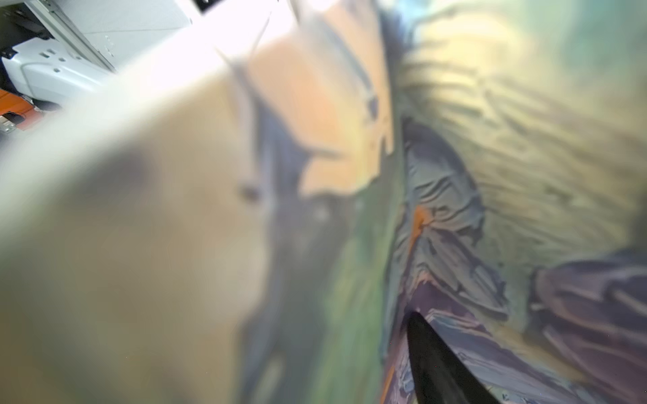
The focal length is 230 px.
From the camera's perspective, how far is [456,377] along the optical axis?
0.209 ft

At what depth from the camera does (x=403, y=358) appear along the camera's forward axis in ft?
0.596

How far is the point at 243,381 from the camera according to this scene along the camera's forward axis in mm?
80

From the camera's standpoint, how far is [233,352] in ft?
0.229

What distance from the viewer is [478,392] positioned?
60 millimetres

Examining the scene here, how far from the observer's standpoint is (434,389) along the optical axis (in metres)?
0.074
